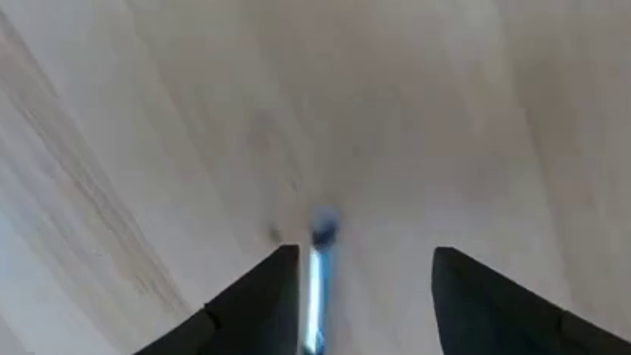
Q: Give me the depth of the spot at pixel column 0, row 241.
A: 0.123 m
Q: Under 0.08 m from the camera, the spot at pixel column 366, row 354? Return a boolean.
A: false
